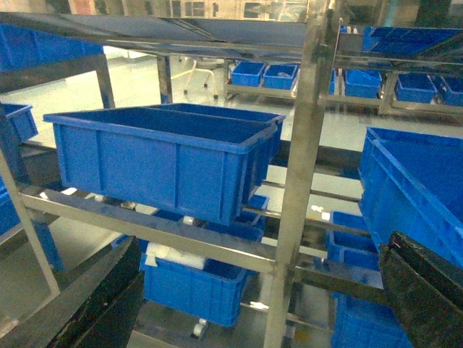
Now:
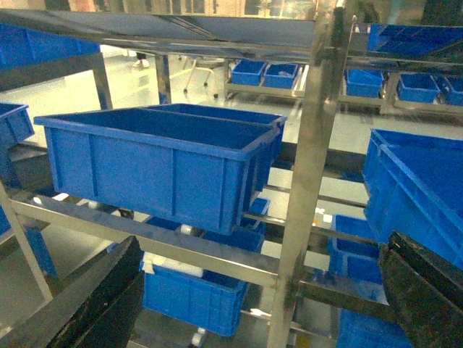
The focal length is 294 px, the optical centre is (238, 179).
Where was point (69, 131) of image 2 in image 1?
[77, 127]
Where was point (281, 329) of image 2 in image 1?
[278, 314]
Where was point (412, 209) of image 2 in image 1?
[401, 198]
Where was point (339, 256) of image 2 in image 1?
[336, 250]
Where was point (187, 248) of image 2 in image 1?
[189, 237]
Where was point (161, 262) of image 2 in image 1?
[164, 254]
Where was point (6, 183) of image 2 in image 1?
[16, 178]
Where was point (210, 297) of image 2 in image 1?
[211, 288]
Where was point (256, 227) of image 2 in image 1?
[255, 222]
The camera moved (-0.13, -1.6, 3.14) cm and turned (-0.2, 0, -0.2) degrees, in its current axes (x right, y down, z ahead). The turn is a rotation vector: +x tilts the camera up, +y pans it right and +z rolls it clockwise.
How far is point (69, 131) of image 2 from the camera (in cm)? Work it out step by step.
In image 1: (77, 127)
Lens distortion: small
With the camera's turn undone = (77, 127) rotated by (0.2, 0, 0.2) degrees = (77, 125)
Shift in x = 77 - 69 = 8 px, too small to triangulate
Estimated depth: about 59.9 cm
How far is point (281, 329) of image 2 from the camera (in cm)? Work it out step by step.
In image 1: (278, 314)
Lens distortion: small
With the camera's turn undone = (278, 314) rotated by (0.2, 0, 0.2) degrees = (277, 313)
Shift in y = 313 - 329 = -16 px
Pixels from centre = 313 - 179 = 134 px
Depth = (focal length * move down - pixels from centre * move ahead) / shift = (294 * (-1.6) - 134 * 3.14) / (-16) = (-470.4 - 420.76) / (-16) = -891.16 / (-16) = 55.7 cm
